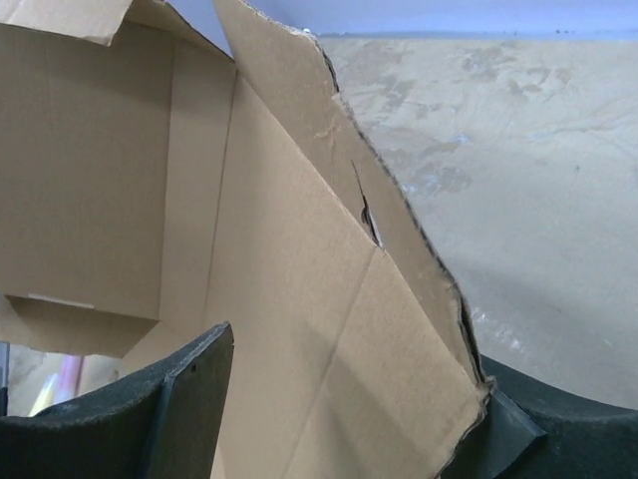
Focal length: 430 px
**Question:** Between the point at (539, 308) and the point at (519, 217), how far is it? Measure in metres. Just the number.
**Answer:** 0.078

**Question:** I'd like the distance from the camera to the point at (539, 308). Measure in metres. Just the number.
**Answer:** 0.265

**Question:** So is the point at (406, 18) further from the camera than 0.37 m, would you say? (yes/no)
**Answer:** yes

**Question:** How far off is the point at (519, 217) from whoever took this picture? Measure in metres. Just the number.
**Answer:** 0.314

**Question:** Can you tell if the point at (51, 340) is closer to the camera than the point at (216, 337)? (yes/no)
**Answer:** no

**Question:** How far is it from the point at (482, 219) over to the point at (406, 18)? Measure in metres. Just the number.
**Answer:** 0.391

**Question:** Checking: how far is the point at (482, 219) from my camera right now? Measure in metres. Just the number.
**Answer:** 0.331

